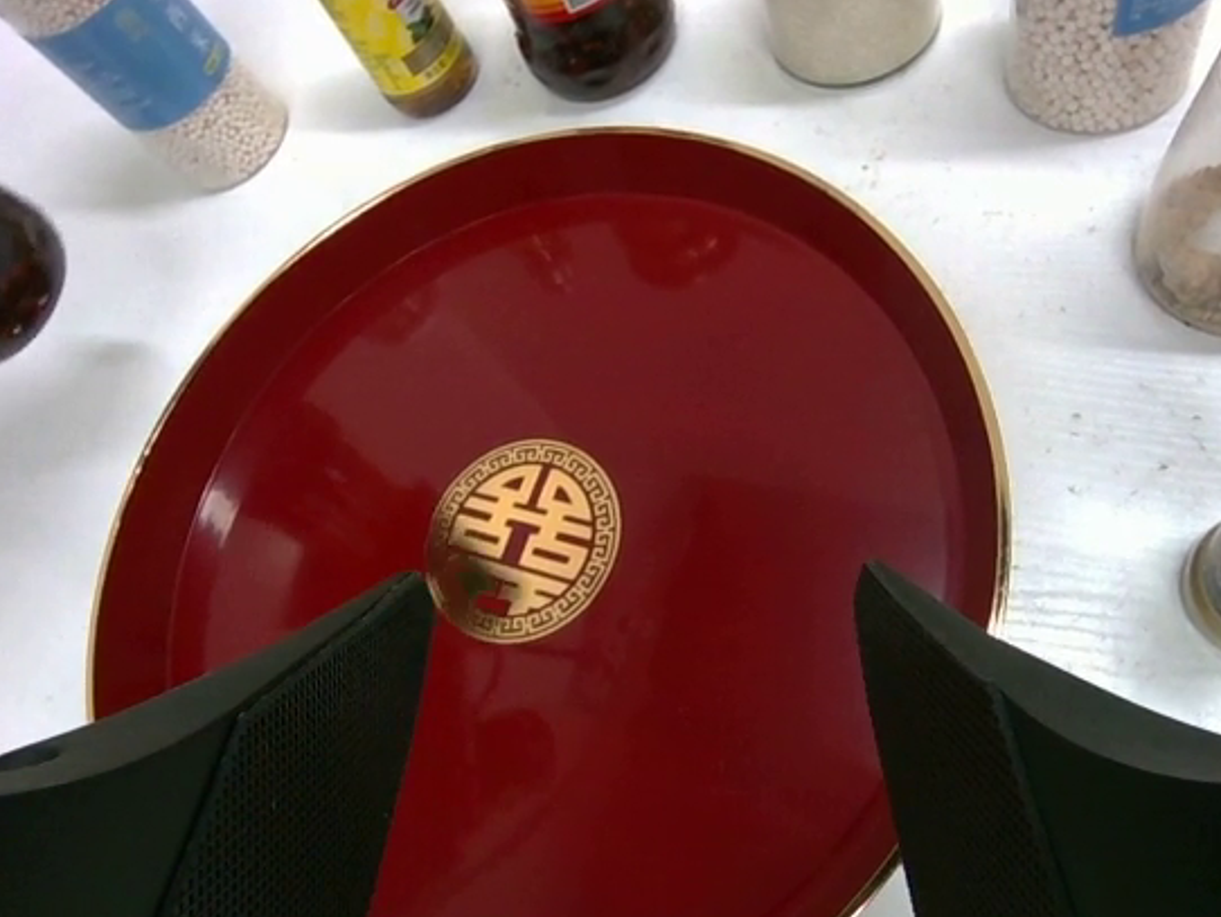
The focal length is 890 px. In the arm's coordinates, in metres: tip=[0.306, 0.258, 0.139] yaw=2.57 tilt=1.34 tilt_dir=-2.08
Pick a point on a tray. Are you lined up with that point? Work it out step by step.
Tray: pixel (690, 330)
Going straight down, the gripper lands at: (777, 715)
Offset right in the image: about -0.021 m
Offset up in the image: about 0.132 m
Image right, in the arm's axes = (cos(yaw), sin(yaw)) = (cos(2.57), sin(2.57)) = (-0.841, 0.541)
Image up, in the arm's axes = (-sin(yaw), cos(yaw)) = (-0.541, -0.841)
Move = offset right * image right + offset up * image up = -0.021 * (-0.841, 0.541) + 0.132 * (-0.541, -0.841) = (-0.054, -0.122) m
Target = tip + move = (0.306, 0.258) + (-0.054, -0.122) = (0.252, 0.136) m
Length of the move = sqrt((-0.054)^2 + (-0.122)^2) = 0.133 m
Lined up (within 0.02 m)? 0.133 >= 0.02, so no
